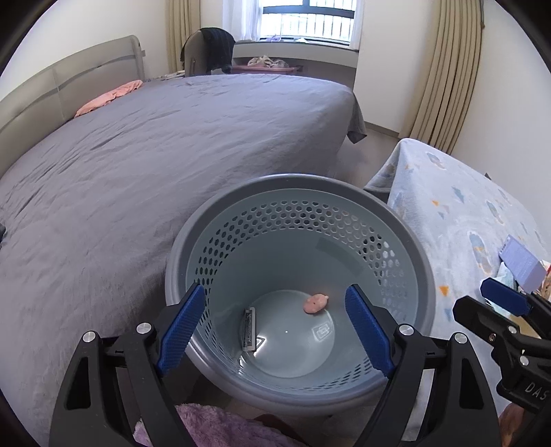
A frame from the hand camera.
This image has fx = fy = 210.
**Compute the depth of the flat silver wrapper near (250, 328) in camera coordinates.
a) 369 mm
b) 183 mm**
a

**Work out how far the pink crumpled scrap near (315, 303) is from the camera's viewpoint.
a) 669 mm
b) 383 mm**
b

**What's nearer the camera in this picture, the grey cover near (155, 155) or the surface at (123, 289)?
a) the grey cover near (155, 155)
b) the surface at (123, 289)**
b

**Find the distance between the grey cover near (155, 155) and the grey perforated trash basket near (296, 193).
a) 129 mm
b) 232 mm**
b

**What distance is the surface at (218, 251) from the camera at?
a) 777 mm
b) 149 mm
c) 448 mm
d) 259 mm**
d

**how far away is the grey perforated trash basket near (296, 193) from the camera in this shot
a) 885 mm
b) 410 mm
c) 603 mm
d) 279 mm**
d

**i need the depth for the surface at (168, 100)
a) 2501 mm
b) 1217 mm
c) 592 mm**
c

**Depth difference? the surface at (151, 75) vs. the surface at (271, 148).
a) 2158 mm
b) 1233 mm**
b

